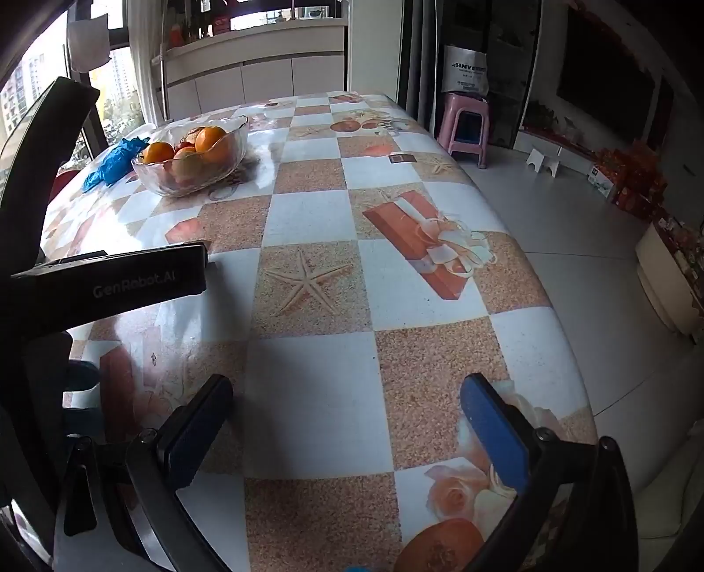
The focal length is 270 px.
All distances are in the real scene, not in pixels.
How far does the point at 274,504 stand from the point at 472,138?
1.806 metres

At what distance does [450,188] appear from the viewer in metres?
0.199

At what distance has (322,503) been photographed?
82 millimetres

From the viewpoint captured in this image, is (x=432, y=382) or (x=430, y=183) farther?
(x=430, y=183)

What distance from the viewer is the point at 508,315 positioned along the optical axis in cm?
12.7

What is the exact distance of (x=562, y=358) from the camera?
0.358 ft

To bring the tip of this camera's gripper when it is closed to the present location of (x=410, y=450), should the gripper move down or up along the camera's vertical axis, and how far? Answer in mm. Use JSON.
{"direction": "down", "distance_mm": 23}

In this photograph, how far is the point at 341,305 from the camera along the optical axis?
0.137 meters

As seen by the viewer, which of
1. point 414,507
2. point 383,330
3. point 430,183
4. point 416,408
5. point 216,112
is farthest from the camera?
point 216,112

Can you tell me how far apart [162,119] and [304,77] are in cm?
88.0

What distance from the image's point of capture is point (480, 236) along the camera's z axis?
0.164m

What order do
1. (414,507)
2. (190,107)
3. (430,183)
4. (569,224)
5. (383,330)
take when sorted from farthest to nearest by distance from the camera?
(569,224), (190,107), (430,183), (383,330), (414,507)

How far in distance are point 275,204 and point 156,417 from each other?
0.545 feet

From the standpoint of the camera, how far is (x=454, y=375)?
0.112 m

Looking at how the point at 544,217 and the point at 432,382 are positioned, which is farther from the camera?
the point at 544,217

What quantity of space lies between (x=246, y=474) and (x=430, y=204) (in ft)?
0.658

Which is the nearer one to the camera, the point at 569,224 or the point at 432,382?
the point at 432,382

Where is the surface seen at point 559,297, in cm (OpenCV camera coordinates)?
(87.6, -1.2, 85.6)

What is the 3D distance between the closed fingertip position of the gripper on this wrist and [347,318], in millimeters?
28

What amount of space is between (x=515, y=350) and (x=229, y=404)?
137 mm

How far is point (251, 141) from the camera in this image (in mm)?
290

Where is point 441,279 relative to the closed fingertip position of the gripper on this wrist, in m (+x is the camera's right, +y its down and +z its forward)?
(0.053, -0.048, 0.015)

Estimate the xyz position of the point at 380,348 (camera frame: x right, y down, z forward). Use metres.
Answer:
(0.016, 0.022, 0.122)

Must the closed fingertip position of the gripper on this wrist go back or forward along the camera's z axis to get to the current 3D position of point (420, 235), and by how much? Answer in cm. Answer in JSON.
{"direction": "forward", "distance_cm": 3.6}

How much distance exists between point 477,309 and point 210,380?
0.132 meters

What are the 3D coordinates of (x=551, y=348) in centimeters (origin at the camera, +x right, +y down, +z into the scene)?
(11.1, 2.6, 11.3)

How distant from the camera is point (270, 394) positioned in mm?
110
